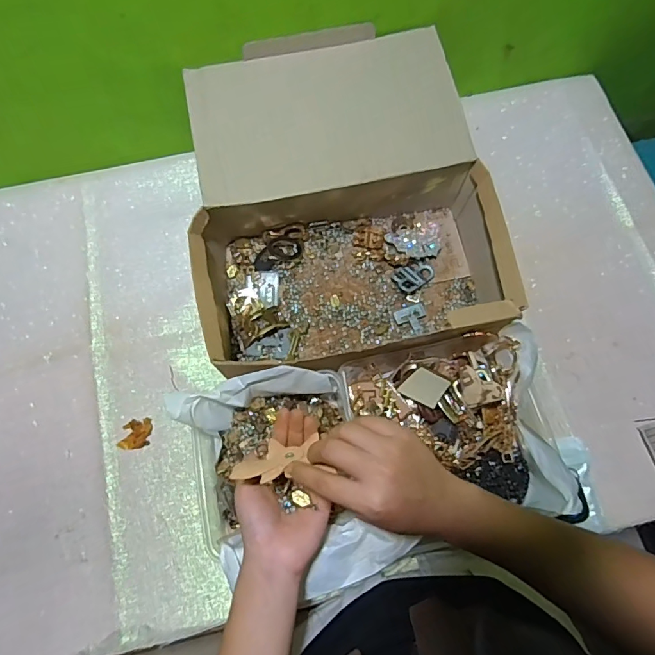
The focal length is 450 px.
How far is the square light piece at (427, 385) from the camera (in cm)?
48.1
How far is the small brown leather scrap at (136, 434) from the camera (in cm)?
53.2
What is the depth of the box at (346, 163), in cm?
55.5
